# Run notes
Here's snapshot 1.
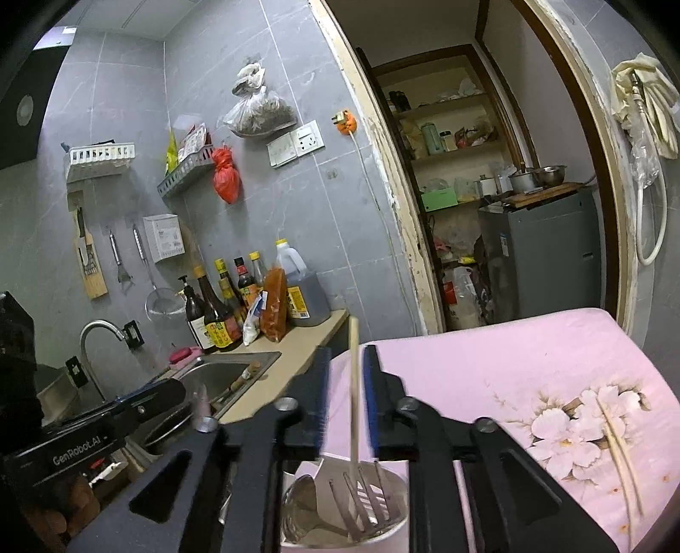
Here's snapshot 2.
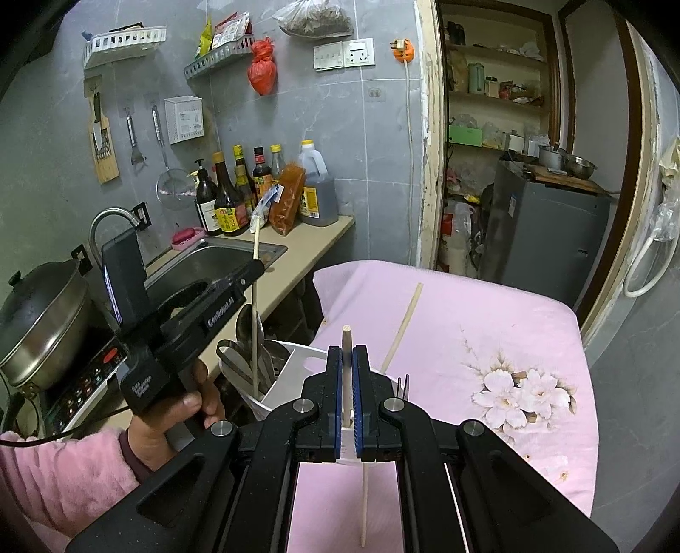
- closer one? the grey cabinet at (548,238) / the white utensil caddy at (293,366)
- the white utensil caddy
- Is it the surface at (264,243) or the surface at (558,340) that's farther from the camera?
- the surface at (264,243)
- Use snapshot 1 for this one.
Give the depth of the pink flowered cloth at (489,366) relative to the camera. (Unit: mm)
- about 326 millimetres
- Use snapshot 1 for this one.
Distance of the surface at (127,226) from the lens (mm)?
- about 639 millimetres
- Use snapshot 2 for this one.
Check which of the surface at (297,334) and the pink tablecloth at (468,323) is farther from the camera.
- the surface at (297,334)
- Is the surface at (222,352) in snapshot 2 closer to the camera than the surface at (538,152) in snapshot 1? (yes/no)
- yes
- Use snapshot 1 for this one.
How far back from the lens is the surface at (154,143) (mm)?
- about 729 millimetres
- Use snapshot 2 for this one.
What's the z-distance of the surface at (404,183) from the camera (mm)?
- about 679 millimetres
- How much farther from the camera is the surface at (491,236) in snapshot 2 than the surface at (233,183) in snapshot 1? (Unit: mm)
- 625 millimetres
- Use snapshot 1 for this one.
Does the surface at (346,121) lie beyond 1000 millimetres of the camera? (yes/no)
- no
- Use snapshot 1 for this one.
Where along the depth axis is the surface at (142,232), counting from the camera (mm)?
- about 694 millimetres
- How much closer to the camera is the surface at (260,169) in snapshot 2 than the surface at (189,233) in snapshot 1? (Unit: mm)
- 115 millimetres
